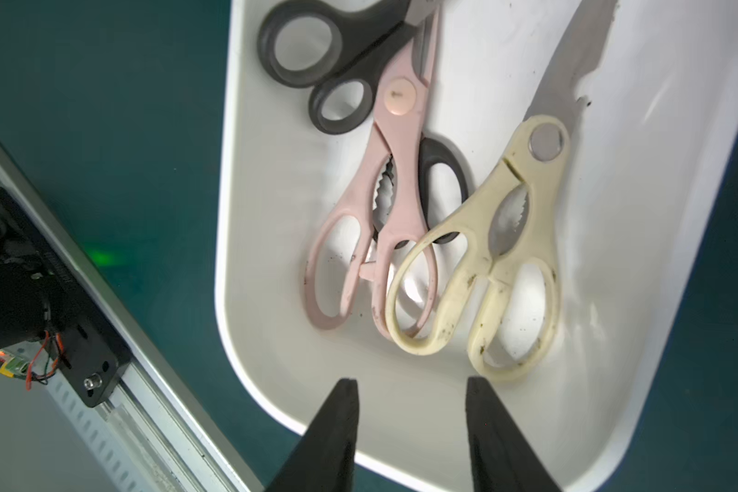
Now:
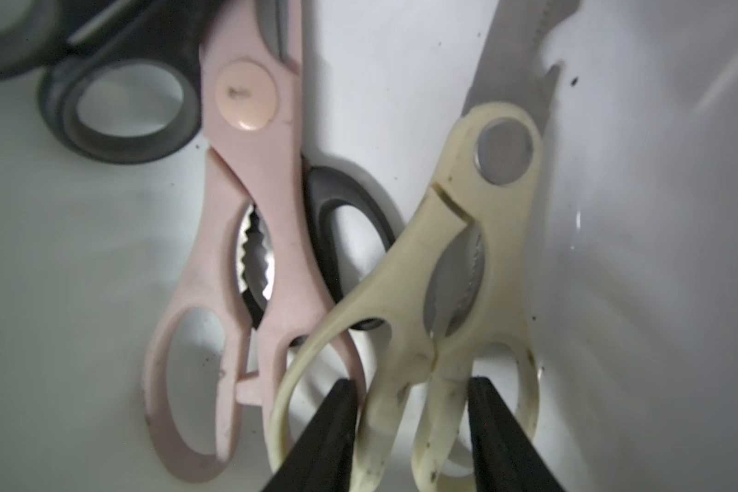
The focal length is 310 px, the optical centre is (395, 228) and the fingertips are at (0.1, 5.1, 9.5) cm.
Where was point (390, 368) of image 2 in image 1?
[465, 263]
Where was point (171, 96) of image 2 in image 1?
[358, 97]
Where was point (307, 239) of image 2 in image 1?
[416, 180]
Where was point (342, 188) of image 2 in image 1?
[441, 151]
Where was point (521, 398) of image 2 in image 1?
[546, 305]
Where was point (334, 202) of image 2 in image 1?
[435, 160]
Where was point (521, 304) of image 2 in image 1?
[550, 238]
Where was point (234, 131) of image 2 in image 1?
[389, 114]
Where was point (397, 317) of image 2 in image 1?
[473, 231]
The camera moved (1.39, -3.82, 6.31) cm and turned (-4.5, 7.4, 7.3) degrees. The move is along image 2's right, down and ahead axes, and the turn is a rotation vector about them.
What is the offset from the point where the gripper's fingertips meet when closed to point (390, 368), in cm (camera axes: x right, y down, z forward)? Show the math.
Same point in image 1: (465, 263)
Lens distortion: small
With the camera's turn undone = (465, 263) rotated by (4.5, -7.4, -7.3) degrees = (426, 232)
Disparity in y = 232 − 368 = -136 px
Pixels from centre = 232 − 228 = 4 px
Depth = (focal length × move down − pixels from centre × move ahead) ÷ disparity = (310 × (-3.82) − 4 × 6.31) ÷ (-136) = (-1184.2 − 25.24) ÷ (-136) = -1209.44 ÷ (-136) = 8.9 cm
Right of the camera ≈ -0.1 cm
Down from the camera ≈ 3.7 cm
Offset = (right, down, depth) − fingertips = (-0.1, 3.7, 8.9) − (0.1, 5.1, 9.5) = (-0.2, -1.4, -0.6) cm
Between the fingers? maybe
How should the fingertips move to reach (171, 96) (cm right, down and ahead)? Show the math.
Same point in image 1: (358, 97)
Lens distortion: small
With the camera's turn undone = (358, 97) rotated by (4.5, -7.4, -7.3) degrees = (295, 72)
Disparity in x = 295 − 171 = 124 px
Pixels from centre = 295 − 395 = -100 px
Depth = (focal length × move right − pixels from centre × move ahead) ÷ disparity = (310 × 1.39 − (-100) × 6.31) ÷ 124 = (430.9 − (-631)) ÷ 124 = 1061.9 ÷ 124 = 8.6 cm
Right of the camera ≈ -6.2 cm
Down from the camera ≈ -3.4 cm
Offset = (right, down, depth) − fingertips = (-6.2, -3.4, 8.6) − (0.1, 5.1, 9.5) = (-6.3, -8.5, -0.9) cm
Between the fingers? no
